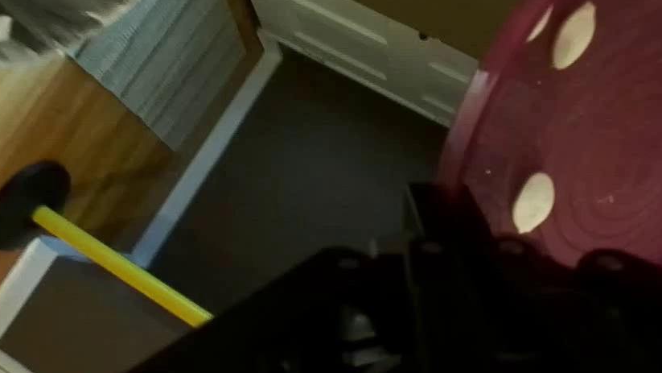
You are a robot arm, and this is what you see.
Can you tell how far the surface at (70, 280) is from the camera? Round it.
about 275 cm
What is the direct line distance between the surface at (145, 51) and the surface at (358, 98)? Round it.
about 144 cm
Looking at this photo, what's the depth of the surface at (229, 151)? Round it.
about 360 cm
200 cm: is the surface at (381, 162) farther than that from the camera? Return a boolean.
true
